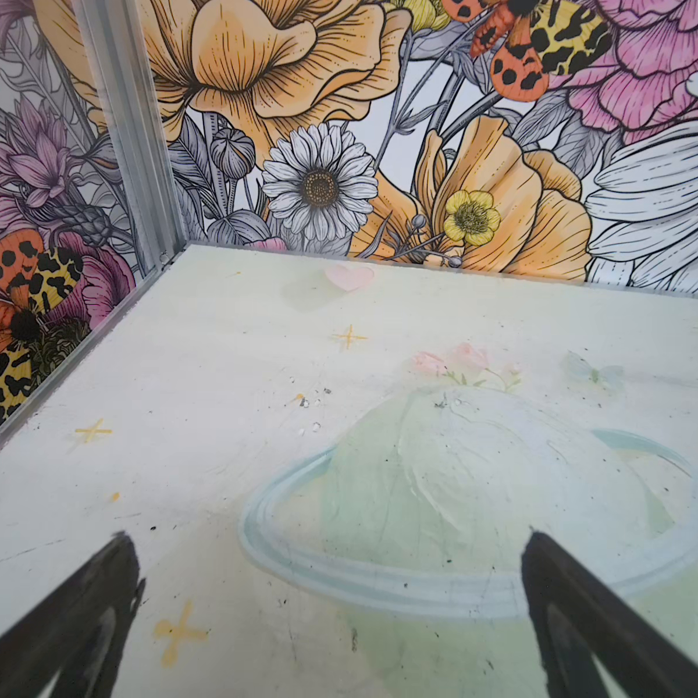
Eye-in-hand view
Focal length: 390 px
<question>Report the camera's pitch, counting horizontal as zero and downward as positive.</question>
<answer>40°.</answer>
